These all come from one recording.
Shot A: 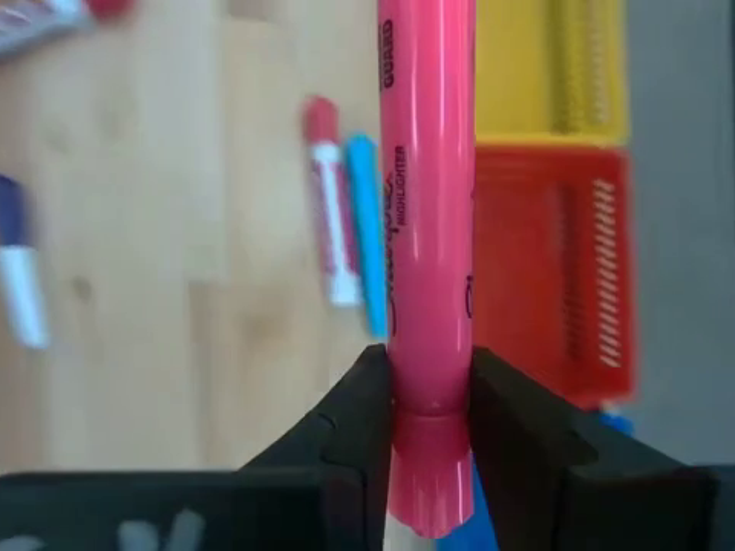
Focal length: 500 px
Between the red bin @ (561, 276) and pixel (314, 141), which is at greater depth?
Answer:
red bin @ (561, 276)
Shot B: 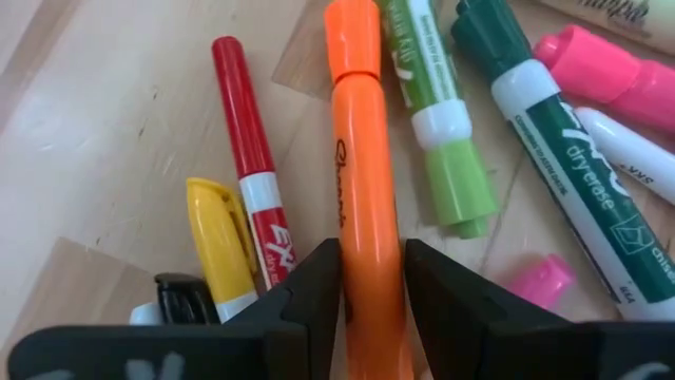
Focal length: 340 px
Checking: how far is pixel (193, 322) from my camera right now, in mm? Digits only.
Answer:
94
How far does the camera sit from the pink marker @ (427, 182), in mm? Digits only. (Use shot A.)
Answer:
88
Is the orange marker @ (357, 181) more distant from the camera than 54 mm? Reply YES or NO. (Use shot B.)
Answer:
YES
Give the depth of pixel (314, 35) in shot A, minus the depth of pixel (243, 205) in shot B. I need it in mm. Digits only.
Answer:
191
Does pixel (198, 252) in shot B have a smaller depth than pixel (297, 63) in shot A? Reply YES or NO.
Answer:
YES
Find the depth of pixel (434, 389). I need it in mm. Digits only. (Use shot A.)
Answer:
93
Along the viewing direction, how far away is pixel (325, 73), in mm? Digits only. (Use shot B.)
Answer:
113
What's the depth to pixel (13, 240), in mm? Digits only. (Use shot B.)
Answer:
106
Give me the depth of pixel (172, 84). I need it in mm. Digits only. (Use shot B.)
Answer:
112
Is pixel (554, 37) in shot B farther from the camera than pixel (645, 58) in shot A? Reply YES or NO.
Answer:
NO
